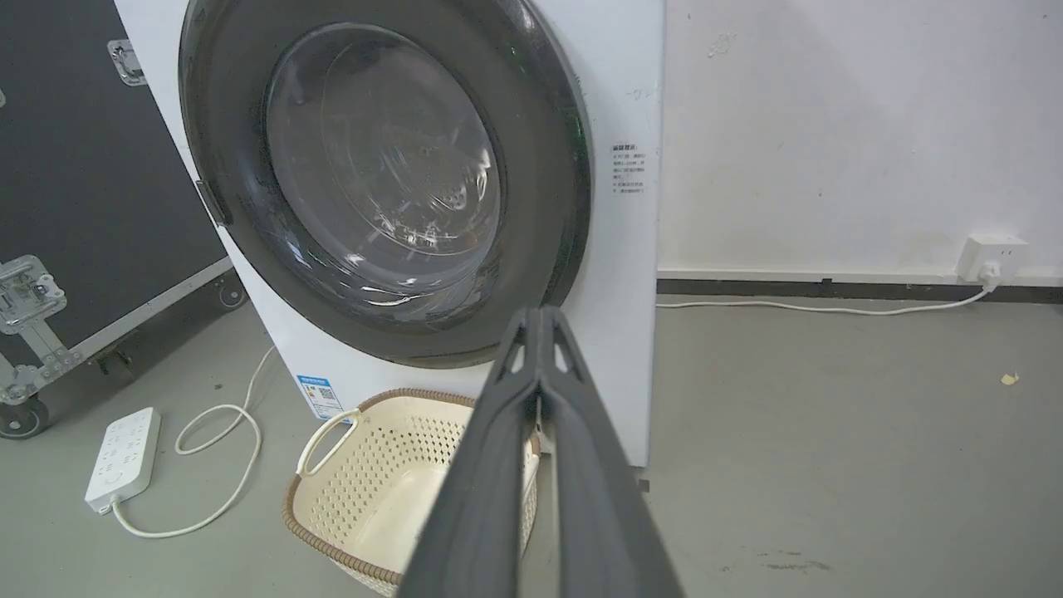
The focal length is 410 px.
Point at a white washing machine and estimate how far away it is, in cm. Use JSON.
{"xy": [418, 135], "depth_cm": 46.0}
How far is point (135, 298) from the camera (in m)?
0.99
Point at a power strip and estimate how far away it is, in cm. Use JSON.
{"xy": [120, 478], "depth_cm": 71.0}
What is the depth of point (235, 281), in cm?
130.3
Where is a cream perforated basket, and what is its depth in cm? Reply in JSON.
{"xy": [360, 499], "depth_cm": 61.1}
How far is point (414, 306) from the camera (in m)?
0.53
